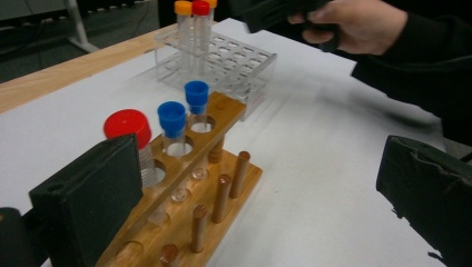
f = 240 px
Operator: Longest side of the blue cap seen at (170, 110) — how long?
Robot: 2.1 centimeters
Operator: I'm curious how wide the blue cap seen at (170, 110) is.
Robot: 1.4 centimeters
